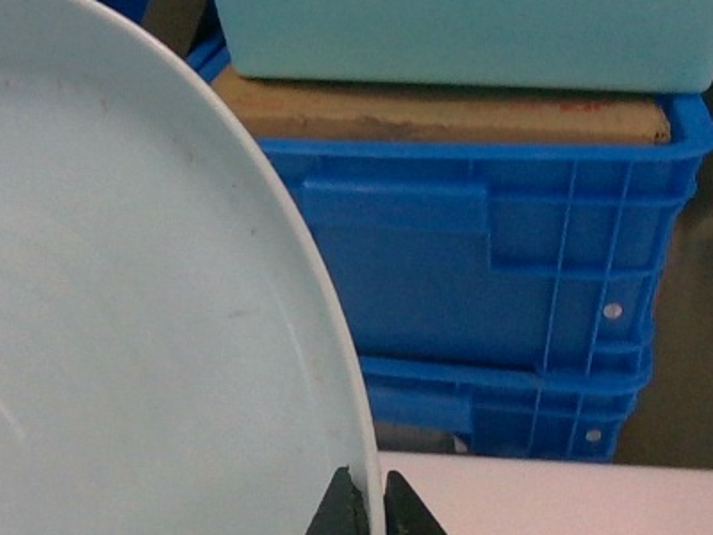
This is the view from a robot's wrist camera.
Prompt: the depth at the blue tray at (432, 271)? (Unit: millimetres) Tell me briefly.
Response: It's 435mm away.

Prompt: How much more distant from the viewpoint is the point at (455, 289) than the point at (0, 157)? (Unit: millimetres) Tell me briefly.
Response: It's 314mm farther away.

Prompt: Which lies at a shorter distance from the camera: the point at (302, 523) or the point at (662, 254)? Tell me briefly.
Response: The point at (302, 523) is closer.

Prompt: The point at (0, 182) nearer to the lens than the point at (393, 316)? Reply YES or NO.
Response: YES

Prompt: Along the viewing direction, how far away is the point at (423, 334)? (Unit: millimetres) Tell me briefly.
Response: Roughly 464mm.

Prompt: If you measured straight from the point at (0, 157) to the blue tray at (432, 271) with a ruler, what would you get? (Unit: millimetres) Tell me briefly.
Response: roughly 329mm

